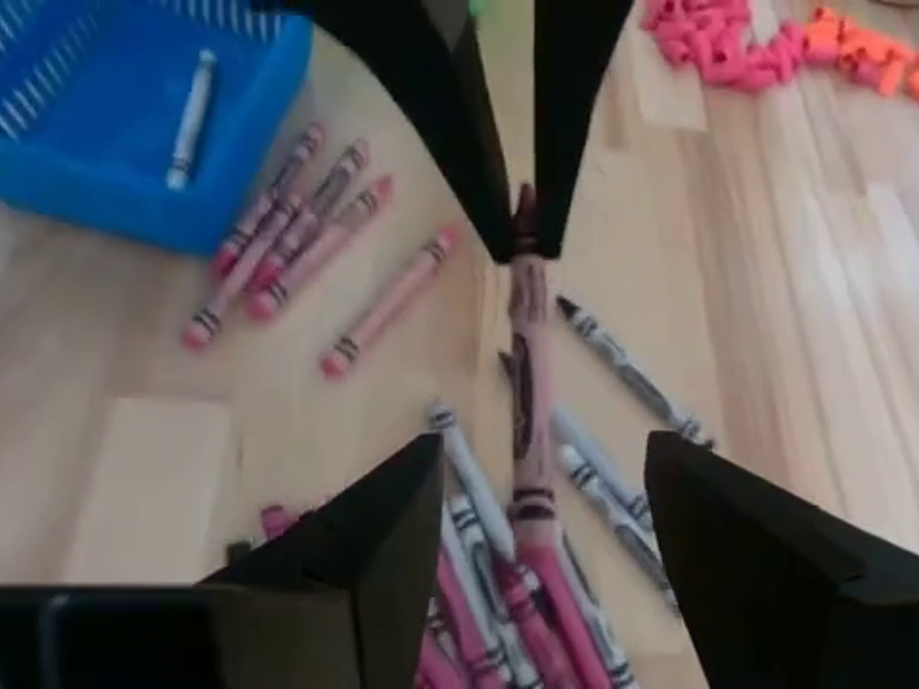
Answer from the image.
1. Which should a helper touch first if told to work through the objects from right to left in this photo, the pink crayon at column 265, row 303 or the grey crayon at column 644, row 391?
The grey crayon
2. If the image were cropped to keep only x >= width / 2, would the part of the blue basket at column 35, row 85 be cut out?
Yes
3. Looking from the camera, where would a wedge on the grey crayon at column 644, row 391 stop it from drifting sideways into the pink crayon at column 265, row 303, right or left?
Left
4. If the camera were level and pointing due south, would the blue basket at column 35, row 85 be toward the west or east?
East
